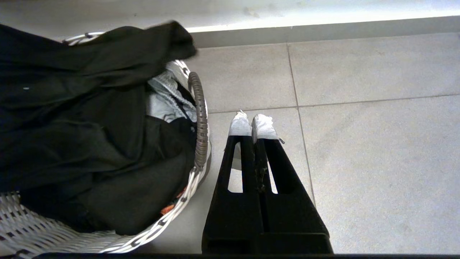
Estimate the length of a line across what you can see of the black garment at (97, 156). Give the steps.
Real span ≈ 29.6 cm
Edge pixels: (97, 38), (97, 229)
Apparent span = 229 - 38 = 191 px
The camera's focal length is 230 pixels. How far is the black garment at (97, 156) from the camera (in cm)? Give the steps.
Depth = focal length * real span / apparent span = 230 * 29.6 / 191 = 35.6 cm
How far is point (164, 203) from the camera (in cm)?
30.3
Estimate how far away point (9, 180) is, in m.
0.316
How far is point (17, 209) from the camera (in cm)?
32.0
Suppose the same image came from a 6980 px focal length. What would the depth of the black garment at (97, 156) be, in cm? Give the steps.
Depth = focal length * real span / apparent span = 6980 * 29.6 / 191 = 1081.7 cm
